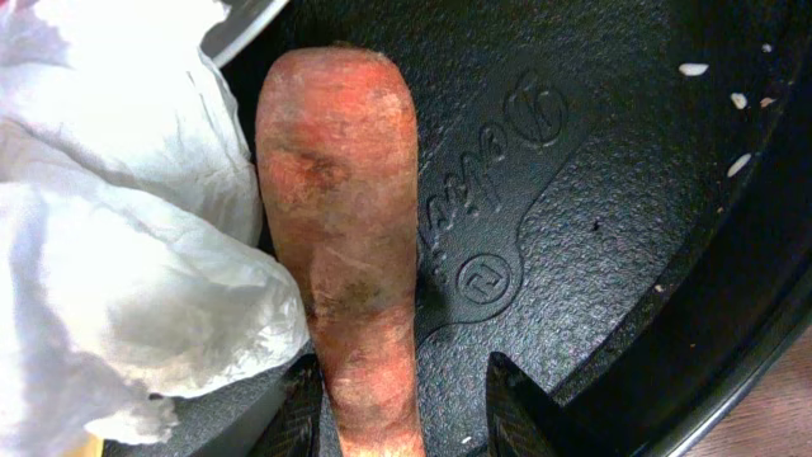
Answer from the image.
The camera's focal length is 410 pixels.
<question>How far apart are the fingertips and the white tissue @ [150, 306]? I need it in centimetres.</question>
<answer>Around 5.7 cm.</answer>
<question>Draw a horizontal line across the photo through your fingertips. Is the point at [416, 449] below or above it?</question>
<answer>Below.</answer>
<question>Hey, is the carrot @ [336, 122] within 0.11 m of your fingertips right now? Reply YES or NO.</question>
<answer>YES.</answer>
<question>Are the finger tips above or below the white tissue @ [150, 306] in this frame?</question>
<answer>Below.</answer>
